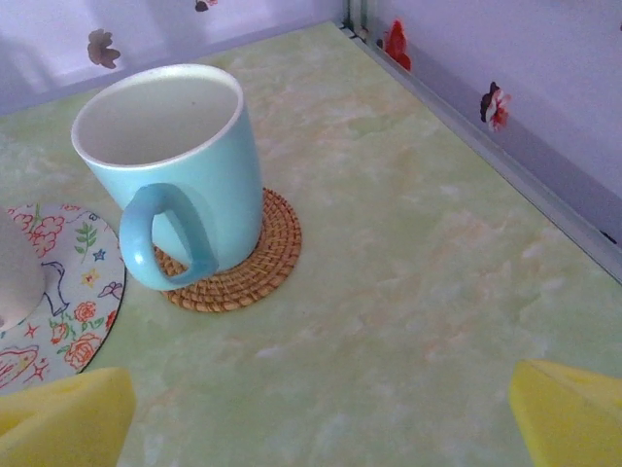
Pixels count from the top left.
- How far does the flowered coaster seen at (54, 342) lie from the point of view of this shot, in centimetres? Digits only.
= 23
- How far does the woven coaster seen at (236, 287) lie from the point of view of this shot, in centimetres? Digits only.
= 24
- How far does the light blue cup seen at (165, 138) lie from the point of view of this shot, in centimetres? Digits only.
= 23
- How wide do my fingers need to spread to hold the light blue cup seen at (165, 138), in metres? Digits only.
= 0.07
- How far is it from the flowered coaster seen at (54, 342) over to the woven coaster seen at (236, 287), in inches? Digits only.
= 5
